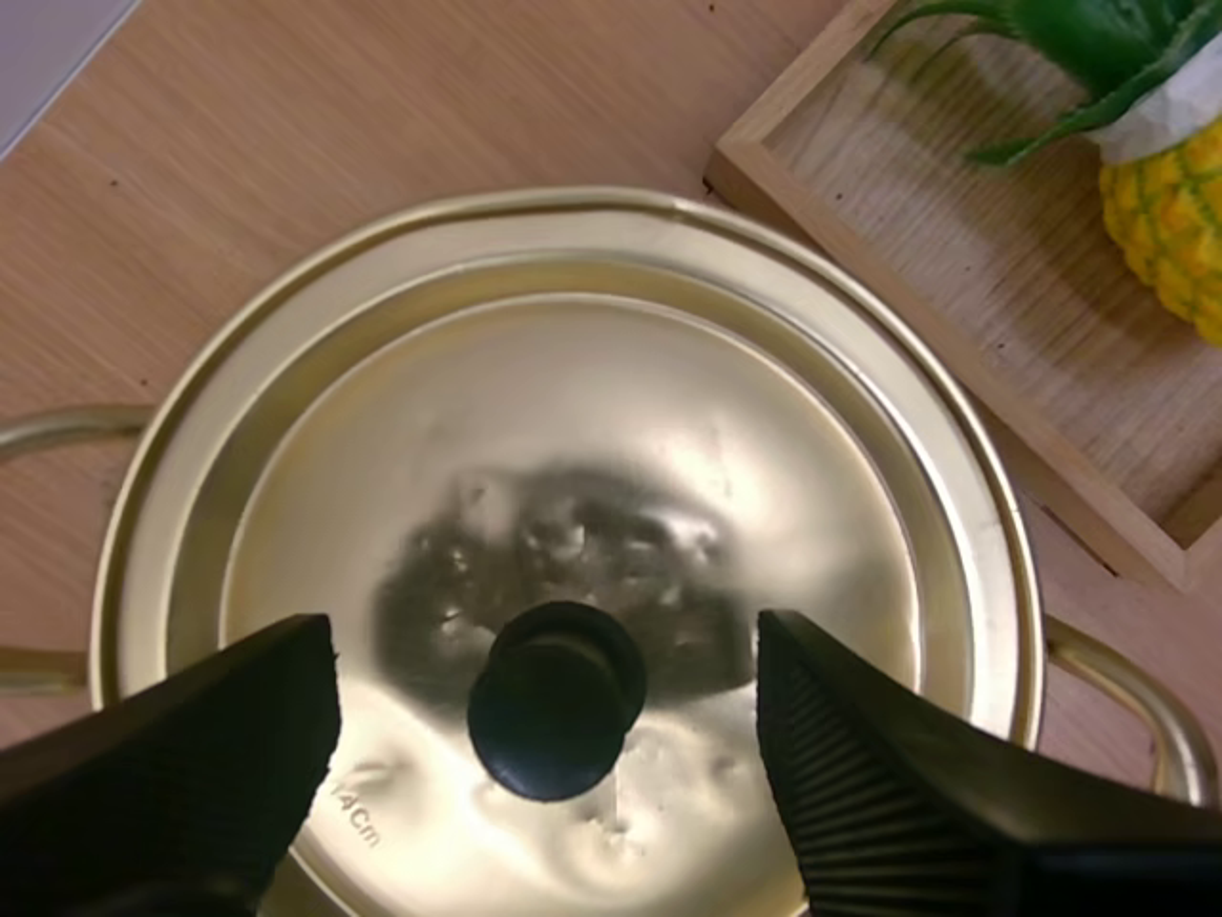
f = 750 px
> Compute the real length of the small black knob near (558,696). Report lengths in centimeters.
I'd say 3.3 centimeters.
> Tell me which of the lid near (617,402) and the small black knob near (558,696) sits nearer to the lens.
The small black knob.
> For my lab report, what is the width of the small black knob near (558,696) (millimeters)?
About 23 millimeters, judging by the image.
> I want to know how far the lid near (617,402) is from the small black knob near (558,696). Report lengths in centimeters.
I get 5.3 centimeters.
